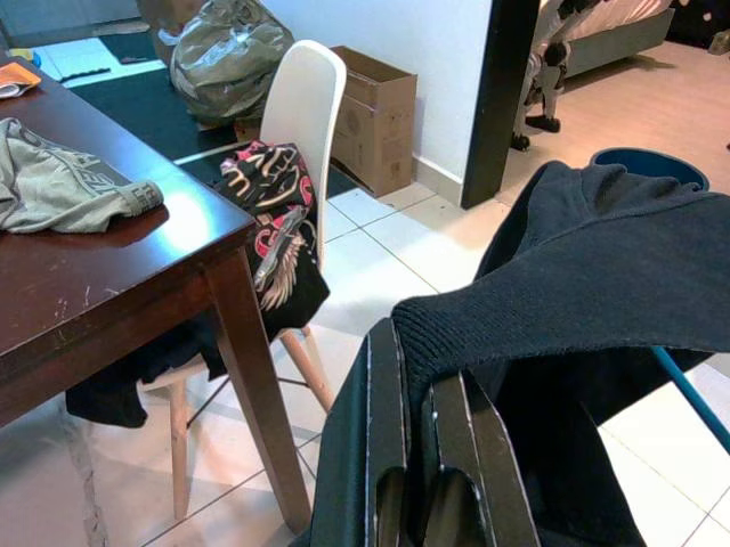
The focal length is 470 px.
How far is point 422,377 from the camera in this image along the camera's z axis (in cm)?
7.9

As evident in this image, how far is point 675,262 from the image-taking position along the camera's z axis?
12.8 cm

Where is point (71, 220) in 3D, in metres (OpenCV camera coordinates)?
(-0.257, -0.045, 0.398)

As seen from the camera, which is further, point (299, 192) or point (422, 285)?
point (422, 285)

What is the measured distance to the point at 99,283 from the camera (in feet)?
1.176

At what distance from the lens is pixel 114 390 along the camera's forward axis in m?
0.617

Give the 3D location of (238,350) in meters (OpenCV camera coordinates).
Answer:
(-0.136, 0.083, 0.490)

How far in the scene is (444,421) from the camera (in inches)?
2.82

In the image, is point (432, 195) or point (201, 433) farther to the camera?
point (432, 195)

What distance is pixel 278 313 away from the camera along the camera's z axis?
645mm

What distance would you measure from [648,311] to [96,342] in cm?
38.0

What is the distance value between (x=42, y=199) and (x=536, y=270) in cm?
45.9

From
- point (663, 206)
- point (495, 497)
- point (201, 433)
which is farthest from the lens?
point (201, 433)

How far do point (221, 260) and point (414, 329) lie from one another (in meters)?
0.357

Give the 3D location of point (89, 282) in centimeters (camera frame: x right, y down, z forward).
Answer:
(-21.7, 0.7, 35.8)

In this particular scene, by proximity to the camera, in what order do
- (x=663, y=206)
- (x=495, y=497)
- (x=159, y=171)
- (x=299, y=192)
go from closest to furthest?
(x=495, y=497) → (x=663, y=206) → (x=159, y=171) → (x=299, y=192)

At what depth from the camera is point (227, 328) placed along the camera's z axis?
463 millimetres

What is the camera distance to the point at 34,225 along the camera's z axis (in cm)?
39.8

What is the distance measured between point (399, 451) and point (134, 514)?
1.025 meters

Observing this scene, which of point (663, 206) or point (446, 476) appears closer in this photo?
point (446, 476)

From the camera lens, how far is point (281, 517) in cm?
87.1

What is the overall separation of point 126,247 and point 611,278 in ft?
1.264
